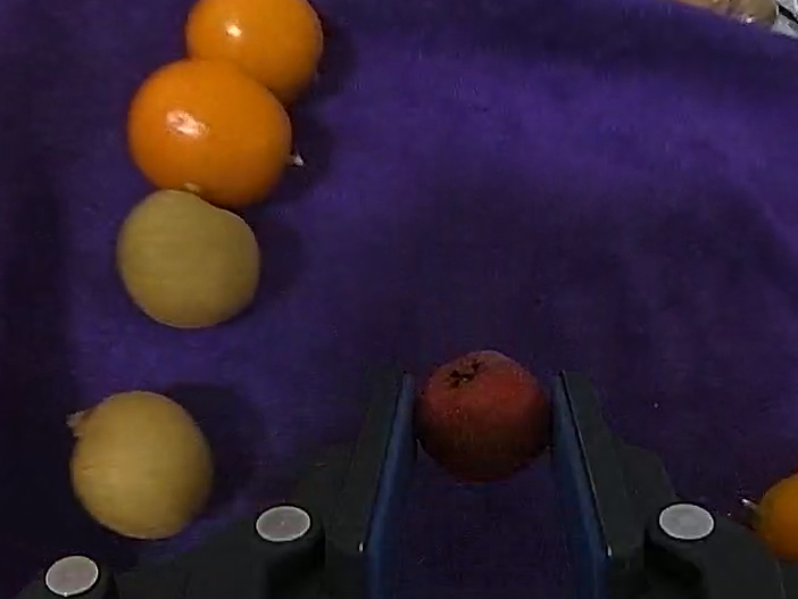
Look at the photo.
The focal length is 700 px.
**Question:** To pick up the small red fruit at column 482, row 415, how wide is it across?
**Answer:** 0.023 m

**Question:** Which one is less deep in the scene, the small red fruit at column 482, row 415 or the purple towel at column 548, row 163?
**Answer:** The small red fruit

**Question:** The small red fruit at column 482, row 415 from the purple towel at column 548, row 163, distance?
**Answer:** 0.100 m

